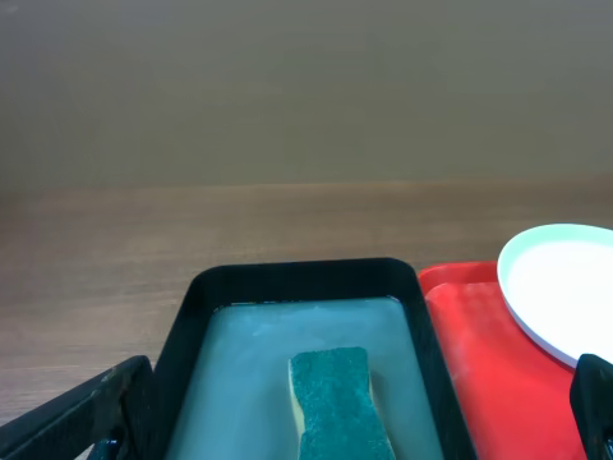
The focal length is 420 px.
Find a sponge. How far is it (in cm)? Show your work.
Location: (341, 429)
Edge pixels: (294, 411), (373, 403)
Size in the image = sqrt((373 - 294)^2 + (411 - 403)^2) = 79 px
Real size ≈ 4.8 cm
Depth = focal length * real size / size in the image = 420 * 4.8 / 79 = 25.5 cm
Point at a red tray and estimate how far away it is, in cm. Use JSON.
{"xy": [511, 381], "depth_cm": 29.8}
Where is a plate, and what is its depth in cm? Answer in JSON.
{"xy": [608, 299], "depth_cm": 36.9}
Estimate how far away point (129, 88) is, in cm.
54.0
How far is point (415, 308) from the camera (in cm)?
33.5
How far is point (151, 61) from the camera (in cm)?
52.6
